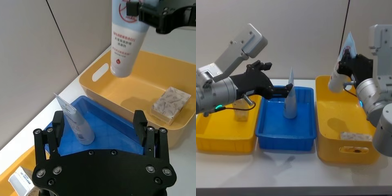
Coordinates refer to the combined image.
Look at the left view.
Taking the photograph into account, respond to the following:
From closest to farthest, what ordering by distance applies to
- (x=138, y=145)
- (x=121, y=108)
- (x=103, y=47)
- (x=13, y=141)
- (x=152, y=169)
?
(x=152, y=169)
(x=121, y=108)
(x=138, y=145)
(x=13, y=141)
(x=103, y=47)

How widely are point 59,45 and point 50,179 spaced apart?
51.4 cm

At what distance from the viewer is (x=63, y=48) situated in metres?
0.569

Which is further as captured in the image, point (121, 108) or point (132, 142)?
point (132, 142)

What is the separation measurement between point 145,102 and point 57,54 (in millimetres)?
339

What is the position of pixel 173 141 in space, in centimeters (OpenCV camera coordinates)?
(17.6, 10.1, 37.7)

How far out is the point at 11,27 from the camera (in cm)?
38.9

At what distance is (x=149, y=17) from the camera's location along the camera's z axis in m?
0.200

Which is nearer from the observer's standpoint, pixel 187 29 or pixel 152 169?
pixel 152 169

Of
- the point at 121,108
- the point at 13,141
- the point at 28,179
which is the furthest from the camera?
the point at 13,141

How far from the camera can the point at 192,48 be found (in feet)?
2.228

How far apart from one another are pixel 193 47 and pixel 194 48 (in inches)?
0.42

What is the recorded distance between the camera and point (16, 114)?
492 millimetres

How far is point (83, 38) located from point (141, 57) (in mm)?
259

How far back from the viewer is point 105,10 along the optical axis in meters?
0.678

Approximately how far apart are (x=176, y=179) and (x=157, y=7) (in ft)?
0.597

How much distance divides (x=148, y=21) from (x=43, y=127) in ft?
1.443

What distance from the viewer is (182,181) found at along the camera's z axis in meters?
0.359

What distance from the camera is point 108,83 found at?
1.886 ft

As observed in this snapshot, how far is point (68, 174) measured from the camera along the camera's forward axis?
0.337 ft

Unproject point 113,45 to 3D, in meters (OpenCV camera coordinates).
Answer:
(0.028, -0.095, 0.288)

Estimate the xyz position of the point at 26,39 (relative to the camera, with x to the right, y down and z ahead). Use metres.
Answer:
(-0.199, -0.162, 0.436)

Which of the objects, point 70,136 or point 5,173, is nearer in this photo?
point 5,173
